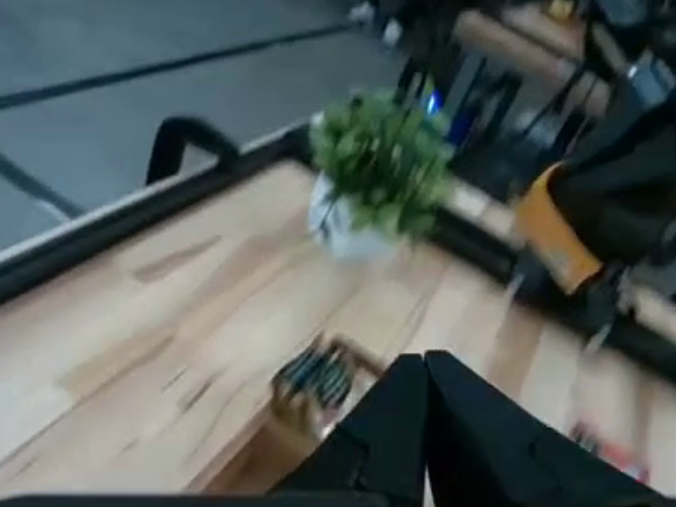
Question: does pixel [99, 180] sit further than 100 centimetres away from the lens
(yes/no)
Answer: Yes

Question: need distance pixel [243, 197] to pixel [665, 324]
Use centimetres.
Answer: ~53.4 centimetres

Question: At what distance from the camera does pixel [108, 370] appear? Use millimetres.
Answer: ~416 millimetres

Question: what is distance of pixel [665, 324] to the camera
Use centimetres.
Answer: ~72.1 centimetres

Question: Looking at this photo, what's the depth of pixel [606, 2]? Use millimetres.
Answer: ~329 millimetres

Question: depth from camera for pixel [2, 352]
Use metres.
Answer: ~0.401 metres

